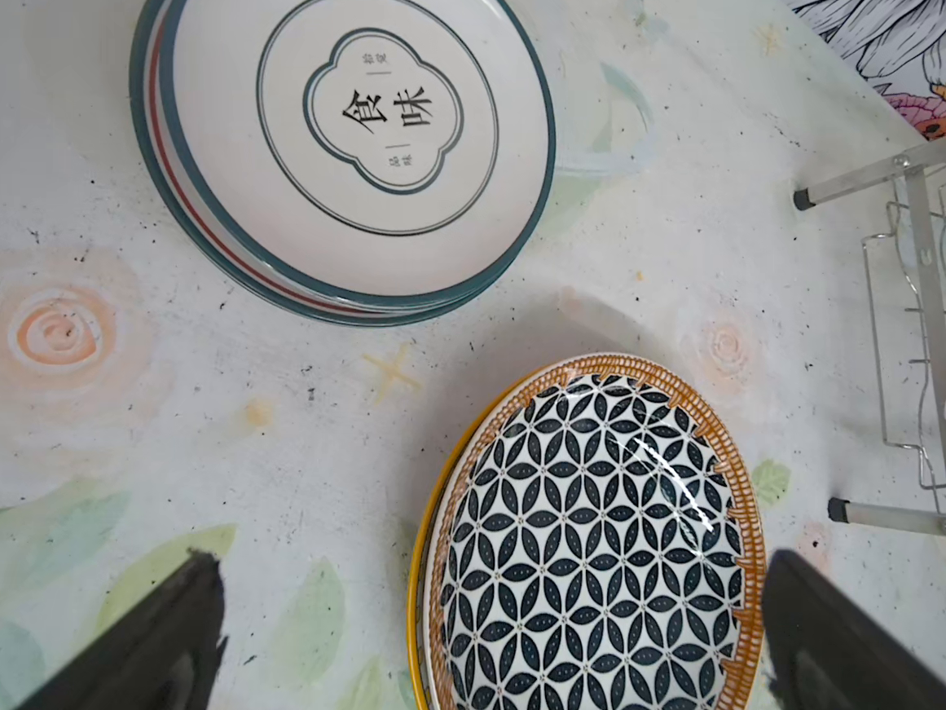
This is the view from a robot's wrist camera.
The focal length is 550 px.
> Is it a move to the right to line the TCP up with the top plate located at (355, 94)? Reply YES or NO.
NO
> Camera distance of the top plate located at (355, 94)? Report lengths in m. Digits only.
0.259
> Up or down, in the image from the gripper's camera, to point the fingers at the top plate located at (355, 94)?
up
